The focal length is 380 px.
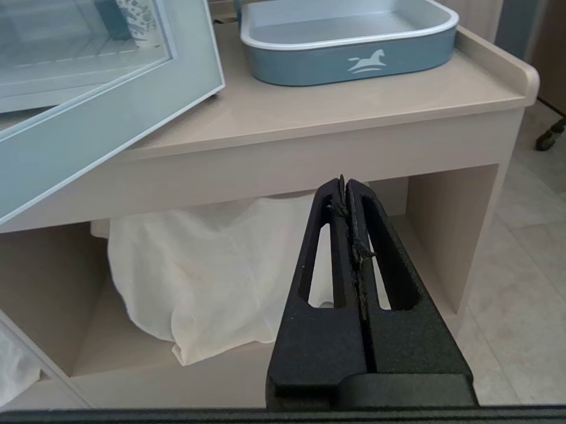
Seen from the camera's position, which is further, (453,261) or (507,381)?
(507,381)

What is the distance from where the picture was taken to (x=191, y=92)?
507mm

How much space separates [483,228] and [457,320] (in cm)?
26.0

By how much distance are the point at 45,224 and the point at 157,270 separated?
0.232 meters

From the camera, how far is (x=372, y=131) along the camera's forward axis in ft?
1.589

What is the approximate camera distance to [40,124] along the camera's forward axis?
1.200 feet

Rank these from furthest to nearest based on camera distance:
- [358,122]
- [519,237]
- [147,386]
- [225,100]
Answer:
1. [519,237]
2. [147,386]
3. [225,100]
4. [358,122]

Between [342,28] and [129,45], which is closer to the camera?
[129,45]

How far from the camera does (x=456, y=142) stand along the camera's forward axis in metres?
0.506

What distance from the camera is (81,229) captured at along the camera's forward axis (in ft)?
3.007

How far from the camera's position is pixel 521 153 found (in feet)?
5.639

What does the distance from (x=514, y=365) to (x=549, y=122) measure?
143.9 cm

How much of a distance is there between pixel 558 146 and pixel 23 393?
86.48 inches

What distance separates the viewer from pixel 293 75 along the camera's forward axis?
55.6 cm

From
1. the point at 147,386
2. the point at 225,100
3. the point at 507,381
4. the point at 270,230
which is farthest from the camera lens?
the point at 507,381

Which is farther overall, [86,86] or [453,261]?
[453,261]

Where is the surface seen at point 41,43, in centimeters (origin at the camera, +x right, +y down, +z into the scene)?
(-40.5, -28.5, 67.5)

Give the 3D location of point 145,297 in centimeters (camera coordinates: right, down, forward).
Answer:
(-26.8, 16.7, 77.1)

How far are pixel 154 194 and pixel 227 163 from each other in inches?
4.41

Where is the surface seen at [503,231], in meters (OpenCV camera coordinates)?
(0.860, 0.077, 1.416)

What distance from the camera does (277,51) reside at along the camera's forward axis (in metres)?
0.543

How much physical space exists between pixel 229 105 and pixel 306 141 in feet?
0.429

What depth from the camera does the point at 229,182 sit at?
0.525 metres
